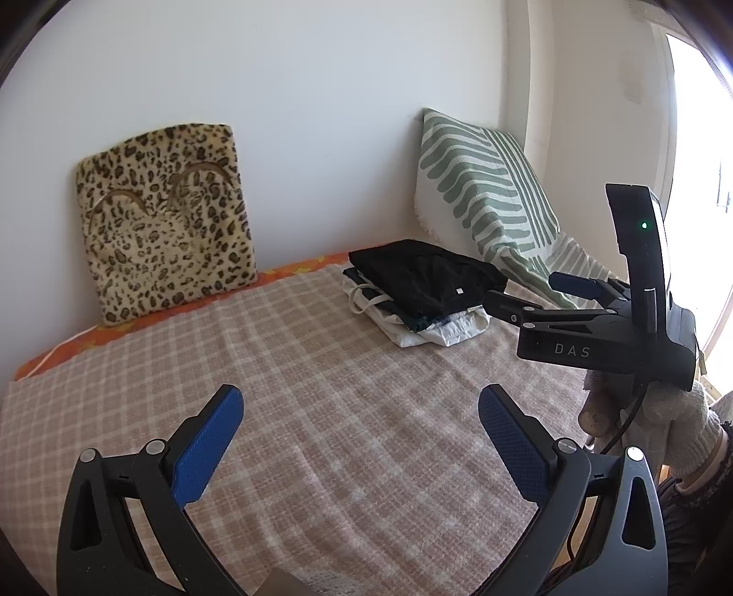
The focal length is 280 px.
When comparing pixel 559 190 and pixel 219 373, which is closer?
pixel 219 373

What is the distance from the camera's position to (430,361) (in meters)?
0.37

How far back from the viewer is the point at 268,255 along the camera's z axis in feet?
2.17

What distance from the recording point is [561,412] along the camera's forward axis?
10.81 inches

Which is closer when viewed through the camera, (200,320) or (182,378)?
(182,378)

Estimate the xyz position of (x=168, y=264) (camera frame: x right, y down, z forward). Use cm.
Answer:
(-37.1, -7.7, 44.7)

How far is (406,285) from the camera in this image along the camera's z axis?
40.0 centimetres

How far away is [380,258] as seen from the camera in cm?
46.8

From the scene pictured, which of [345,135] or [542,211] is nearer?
[345,135]

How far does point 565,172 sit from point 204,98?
1.54 m

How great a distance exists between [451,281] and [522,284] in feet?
1.03

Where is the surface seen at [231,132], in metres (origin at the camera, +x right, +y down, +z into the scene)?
(-0.265, -0.350, 0.453)

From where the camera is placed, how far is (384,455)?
255 millimetres

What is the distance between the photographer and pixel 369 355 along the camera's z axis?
14.94 inches

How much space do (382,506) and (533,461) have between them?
20.2 centimetres

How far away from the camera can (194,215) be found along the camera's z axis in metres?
0.45

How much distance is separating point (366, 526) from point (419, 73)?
1.01m

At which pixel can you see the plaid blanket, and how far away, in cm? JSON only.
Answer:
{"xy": [320, 389], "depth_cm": 32.7}

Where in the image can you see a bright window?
[697,184]
